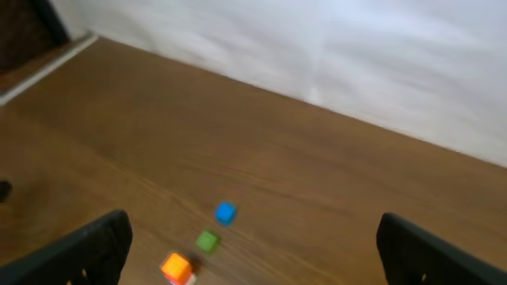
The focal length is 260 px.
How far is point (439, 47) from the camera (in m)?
0.458
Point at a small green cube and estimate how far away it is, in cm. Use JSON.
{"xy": [208, 240], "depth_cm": 41.2}
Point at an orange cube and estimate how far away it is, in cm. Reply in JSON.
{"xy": [177, 267], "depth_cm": 34.3}
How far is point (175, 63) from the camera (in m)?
0.767
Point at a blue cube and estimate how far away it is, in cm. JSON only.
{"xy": [226, 210], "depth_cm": 45.6}
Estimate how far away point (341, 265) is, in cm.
41.8
